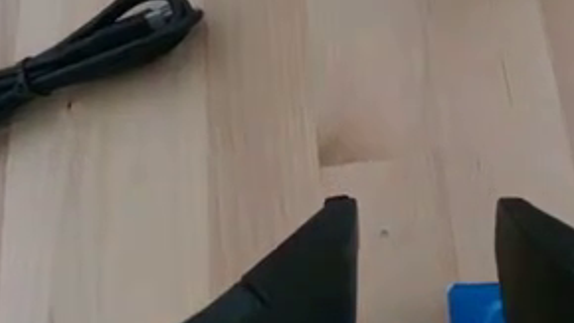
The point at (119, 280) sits 0.25 meters from the camera.
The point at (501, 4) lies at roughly 0.23 meters from the camera.
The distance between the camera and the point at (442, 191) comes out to 0.22 meters.
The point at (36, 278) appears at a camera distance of 0.26 meters.
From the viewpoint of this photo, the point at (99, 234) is 0.26 meters away.
